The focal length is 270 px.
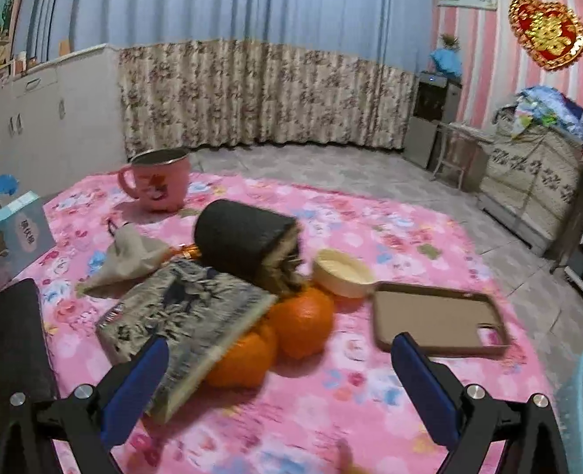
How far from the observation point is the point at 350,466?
0.11 meters

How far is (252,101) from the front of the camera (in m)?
2.09

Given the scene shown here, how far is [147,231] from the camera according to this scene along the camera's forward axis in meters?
0.29

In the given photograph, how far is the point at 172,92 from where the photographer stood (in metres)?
1.77

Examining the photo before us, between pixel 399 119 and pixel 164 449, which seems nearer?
pixel 164 449

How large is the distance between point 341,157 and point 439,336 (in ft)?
7.53

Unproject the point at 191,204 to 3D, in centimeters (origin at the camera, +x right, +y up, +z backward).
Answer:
(-13.5, 4.5, -34.9)

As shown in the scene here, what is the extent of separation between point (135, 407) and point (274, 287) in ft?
0.42

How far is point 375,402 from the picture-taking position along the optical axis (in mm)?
152

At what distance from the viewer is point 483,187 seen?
5.834 feet

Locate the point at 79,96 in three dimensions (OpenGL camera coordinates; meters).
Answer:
(-1.162, 0.818, -1.019)

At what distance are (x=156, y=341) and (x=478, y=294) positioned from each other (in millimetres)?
300

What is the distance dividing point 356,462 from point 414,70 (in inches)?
126.73

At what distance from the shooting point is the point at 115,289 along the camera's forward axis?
208mm

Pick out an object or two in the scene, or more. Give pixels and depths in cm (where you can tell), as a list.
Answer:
- pink mug (158, 182): 29.4 cm
- patterned book (189, 319): 13.8 cm
- cream lid (342, 272)
- crumpled beige paper (130, 259): 20.9 cm
- brown phone case (441, 319): 21.8 cm

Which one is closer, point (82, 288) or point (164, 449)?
point (164, 449)

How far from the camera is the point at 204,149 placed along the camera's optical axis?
7.157 ft

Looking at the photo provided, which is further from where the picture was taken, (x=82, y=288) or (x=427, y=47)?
(x=427, y=47)
